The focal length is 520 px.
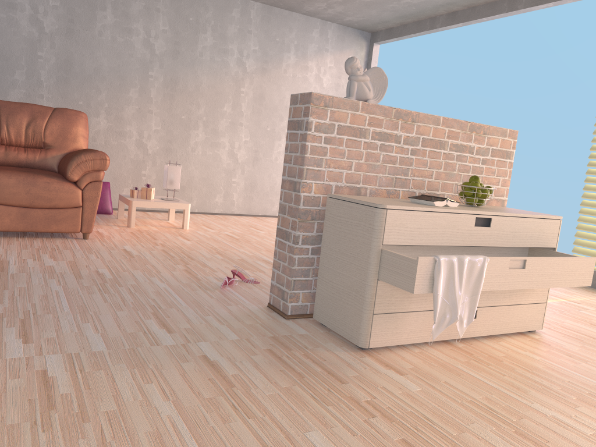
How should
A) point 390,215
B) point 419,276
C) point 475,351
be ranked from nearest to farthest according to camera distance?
1. point 419,276
2. point 390,215
3. point 475,351

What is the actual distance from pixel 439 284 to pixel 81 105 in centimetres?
447

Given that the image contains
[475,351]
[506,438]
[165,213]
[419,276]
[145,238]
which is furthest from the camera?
[165,213]

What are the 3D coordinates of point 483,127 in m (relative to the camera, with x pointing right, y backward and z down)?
(1.03, -2.87, -0.53)

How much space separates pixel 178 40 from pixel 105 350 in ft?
14.6

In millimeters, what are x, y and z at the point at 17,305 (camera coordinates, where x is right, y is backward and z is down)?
(-1209, -2223, 352)

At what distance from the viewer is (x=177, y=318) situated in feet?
7.50

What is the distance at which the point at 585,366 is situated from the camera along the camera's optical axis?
2246 mm

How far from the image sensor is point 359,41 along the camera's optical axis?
6643 millimetres

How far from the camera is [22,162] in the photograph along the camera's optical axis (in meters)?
3.99

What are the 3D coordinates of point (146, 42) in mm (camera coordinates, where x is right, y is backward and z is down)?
(-1583, -5390, -1887)

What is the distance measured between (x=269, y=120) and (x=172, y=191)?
1.45 metres

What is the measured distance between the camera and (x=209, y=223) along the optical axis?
5.32 m

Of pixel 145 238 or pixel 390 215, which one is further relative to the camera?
pixel 145 238

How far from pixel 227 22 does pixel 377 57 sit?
2.05 metres

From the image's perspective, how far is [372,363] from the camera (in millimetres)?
2009

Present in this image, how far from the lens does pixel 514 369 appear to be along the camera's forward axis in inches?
83.3

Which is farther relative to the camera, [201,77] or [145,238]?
[201,77]

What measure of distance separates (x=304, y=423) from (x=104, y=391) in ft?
2.00

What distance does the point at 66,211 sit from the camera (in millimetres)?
3670

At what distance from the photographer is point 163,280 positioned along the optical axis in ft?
9.50

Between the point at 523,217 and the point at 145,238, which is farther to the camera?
the point at 145,238

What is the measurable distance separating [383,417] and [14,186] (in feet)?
9.83
